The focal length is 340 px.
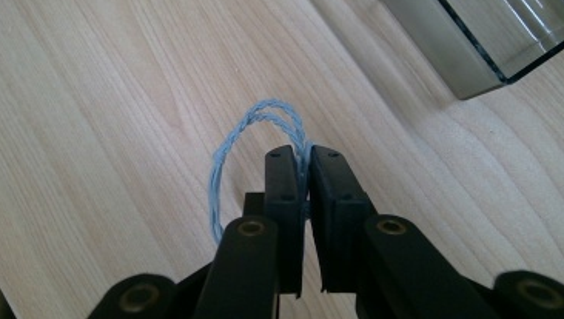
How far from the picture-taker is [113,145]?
0.531 ft

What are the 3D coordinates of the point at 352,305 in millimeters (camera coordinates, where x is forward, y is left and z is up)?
(154, -32, -66)

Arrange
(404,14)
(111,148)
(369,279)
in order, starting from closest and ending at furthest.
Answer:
(369,279)
(404,14)
(111,148)

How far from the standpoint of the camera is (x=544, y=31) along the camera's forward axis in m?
0.150

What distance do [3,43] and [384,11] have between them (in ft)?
0.629

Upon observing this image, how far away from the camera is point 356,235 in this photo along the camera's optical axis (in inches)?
2.95

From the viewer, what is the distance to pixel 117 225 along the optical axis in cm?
16.1

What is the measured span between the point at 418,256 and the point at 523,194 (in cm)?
12.1

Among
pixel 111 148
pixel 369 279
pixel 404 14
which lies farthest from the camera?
pixel 111 148

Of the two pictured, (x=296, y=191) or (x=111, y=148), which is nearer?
(x=296, y=191)

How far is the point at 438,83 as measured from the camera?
153mm

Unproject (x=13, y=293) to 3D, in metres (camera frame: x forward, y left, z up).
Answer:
(0.164, 0.133, -0.067)

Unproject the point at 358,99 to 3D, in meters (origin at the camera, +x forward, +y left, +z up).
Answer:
(0.155, -0.035, 0.028)

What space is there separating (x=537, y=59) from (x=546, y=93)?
0.056 metres

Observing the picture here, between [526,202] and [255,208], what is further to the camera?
[526,202]

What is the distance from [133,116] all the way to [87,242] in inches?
2.59

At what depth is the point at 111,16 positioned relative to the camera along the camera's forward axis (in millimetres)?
163

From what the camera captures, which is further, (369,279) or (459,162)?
(459,162)

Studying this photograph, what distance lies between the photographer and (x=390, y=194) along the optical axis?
153 mm

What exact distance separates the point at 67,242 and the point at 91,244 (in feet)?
0.042

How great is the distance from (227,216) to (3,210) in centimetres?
11.4

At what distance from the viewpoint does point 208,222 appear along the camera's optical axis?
15.8 cm

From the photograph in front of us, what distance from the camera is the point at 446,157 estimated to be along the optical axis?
15.2cm
